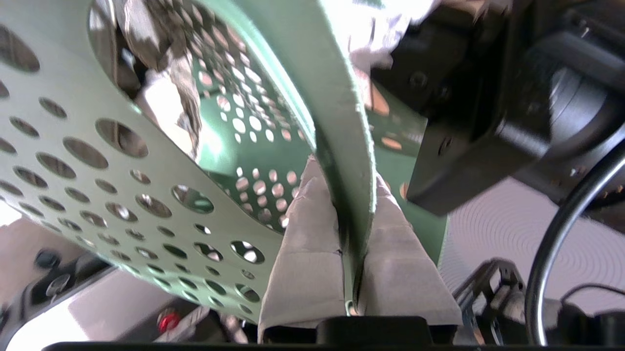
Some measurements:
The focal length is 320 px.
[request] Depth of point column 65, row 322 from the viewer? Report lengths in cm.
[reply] 35.8 cm
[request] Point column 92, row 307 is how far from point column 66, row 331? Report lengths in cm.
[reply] 3.7 cm
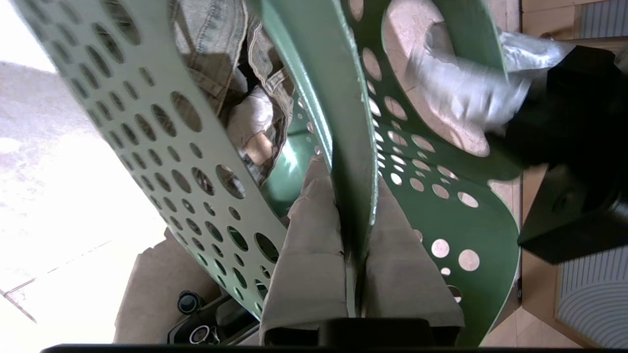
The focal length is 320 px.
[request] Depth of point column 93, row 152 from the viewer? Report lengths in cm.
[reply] 39.7 cm
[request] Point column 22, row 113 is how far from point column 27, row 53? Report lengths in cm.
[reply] 6.4 cm
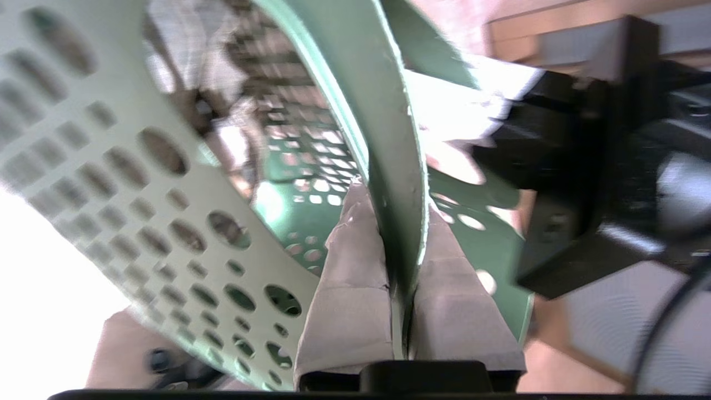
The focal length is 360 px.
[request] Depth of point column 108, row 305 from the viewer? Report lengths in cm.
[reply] 49.3 cm
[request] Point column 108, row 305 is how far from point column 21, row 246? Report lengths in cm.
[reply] 12.7 cm
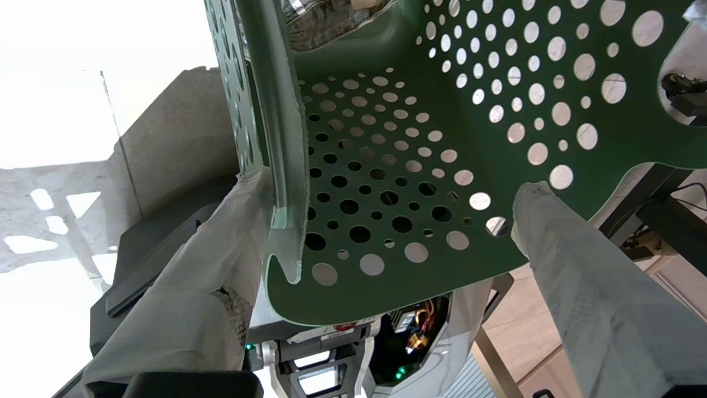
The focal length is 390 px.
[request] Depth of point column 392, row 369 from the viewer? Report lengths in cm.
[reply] 65.1 cm
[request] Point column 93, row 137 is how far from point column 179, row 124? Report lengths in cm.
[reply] 9.7 cm
